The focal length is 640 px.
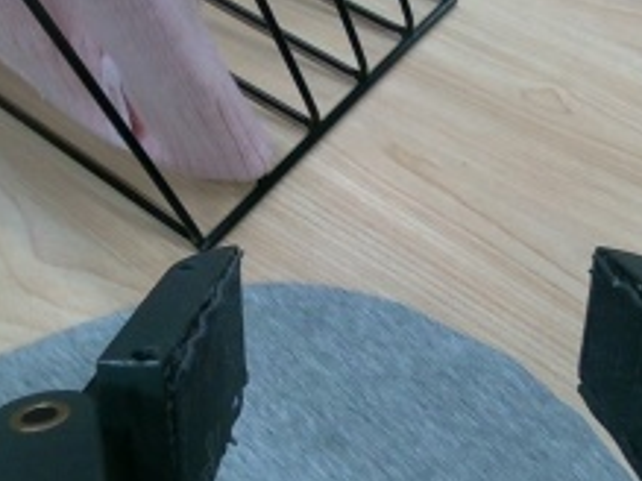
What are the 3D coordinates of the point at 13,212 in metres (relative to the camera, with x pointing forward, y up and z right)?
(0.228, 0.010, -0.107)

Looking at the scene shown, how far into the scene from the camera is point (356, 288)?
0.687ft

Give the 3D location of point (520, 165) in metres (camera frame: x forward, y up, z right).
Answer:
(0.233, 0.028, 0.074)

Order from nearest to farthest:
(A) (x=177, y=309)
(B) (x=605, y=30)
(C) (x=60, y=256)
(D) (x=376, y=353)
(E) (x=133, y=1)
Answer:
(A) (x=177, y=309)
(E) (x=133, y=1)
(D) (x=376, y=353)
(C) (x=60, y=256)
(B) (x=605, y=30)

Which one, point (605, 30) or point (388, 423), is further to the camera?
point (605, 30)

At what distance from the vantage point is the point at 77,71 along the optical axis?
179 mm

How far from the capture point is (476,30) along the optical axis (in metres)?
0.269

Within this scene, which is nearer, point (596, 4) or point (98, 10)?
point (98, 10)

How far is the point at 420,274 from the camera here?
0.694ft

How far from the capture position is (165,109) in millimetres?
198

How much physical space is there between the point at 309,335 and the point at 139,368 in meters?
0.127

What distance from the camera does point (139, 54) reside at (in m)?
0.183

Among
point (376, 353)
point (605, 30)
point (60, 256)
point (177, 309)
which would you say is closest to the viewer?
point (177, 309)

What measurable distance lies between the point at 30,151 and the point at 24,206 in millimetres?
25

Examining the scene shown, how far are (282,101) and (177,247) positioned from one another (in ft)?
0.239

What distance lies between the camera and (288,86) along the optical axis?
0.254 metres

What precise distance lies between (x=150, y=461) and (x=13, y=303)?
161mm

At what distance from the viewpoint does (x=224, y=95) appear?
0.641ft

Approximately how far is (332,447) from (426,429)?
0.090ft

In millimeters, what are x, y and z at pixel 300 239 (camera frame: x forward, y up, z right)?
(219, 0, -7)

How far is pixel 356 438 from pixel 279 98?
134 millimetres

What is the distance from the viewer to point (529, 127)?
0.794ft
